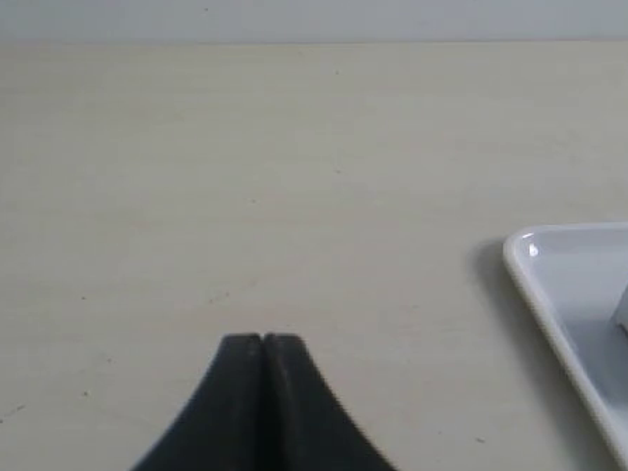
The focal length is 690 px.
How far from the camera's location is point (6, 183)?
453mm

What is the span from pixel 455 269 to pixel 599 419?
117mm

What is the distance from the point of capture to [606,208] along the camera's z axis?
467 millimetres

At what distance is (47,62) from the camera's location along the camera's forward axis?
605mm

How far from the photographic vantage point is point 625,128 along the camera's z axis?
554 millimetres

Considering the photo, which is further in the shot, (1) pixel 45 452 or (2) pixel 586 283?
(2) pixel 586 283

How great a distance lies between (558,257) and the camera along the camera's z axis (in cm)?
42.2

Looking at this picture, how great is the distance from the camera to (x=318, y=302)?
379mm

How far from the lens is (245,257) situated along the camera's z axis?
1.333 ft

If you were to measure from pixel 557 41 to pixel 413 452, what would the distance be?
0.52 m

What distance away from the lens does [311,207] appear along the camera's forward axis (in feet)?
1.48

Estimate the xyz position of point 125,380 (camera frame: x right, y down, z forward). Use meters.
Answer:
(-0.090, 0.069, 0.330)

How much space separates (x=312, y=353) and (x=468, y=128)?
10.62 inches

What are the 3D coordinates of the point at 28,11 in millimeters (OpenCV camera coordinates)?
(-263, -206, 615)

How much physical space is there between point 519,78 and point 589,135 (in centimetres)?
10.5

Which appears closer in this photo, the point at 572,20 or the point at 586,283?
the point at 586,283

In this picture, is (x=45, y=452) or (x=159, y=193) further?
(x=159, y=193)
